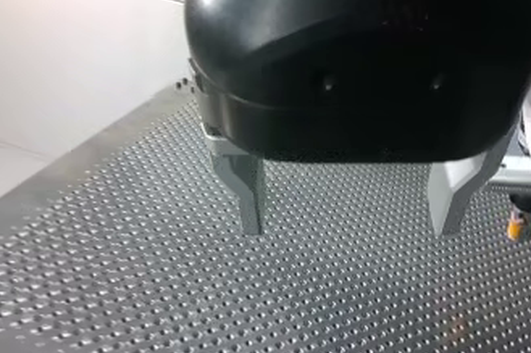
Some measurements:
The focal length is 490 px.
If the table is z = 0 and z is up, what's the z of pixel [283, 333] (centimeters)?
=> 0.0cm.
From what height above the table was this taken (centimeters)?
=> 39.2cm.
